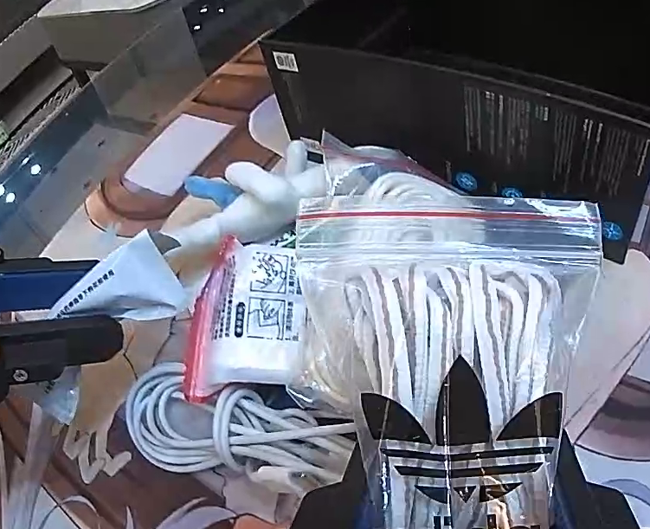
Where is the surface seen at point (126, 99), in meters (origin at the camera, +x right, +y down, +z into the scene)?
(-0.168, -0.133, 0.401)

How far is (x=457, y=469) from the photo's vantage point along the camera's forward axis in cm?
9.3

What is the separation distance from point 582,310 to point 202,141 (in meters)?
0.258

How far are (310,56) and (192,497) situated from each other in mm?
180

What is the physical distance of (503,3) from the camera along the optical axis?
25.6cm

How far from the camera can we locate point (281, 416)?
16.7 centimetres

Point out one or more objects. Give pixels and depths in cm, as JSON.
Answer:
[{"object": "box", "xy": [488, 80], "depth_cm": 17.0}]

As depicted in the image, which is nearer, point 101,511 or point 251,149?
point 101,511

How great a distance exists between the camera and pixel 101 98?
1.364ft

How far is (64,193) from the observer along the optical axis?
0.342 m

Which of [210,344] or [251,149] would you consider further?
[251,149]

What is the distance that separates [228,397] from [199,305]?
0.036 meters

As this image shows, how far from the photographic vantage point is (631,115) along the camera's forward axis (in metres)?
0.242

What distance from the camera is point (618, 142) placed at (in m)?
0.153

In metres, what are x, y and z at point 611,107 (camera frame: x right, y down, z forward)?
(0.150, -0.089, 0.250)

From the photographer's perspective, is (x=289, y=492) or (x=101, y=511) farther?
(x=101, y=511)

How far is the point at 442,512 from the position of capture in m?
0.090
